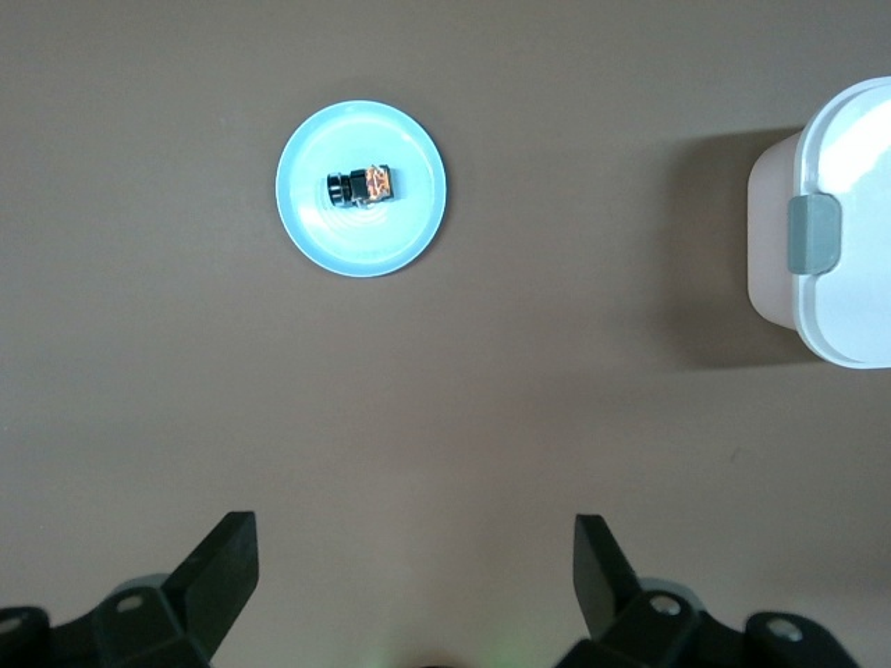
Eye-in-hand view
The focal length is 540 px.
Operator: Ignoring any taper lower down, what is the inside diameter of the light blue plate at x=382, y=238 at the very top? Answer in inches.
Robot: 7 inches
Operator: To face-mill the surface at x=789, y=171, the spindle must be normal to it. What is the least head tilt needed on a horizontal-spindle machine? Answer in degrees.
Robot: 14°
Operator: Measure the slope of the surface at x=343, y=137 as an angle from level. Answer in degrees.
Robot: 2°
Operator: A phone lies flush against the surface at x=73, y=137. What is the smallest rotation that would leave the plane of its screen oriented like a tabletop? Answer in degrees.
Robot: 0°
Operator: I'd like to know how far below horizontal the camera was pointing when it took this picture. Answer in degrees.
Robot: 81°
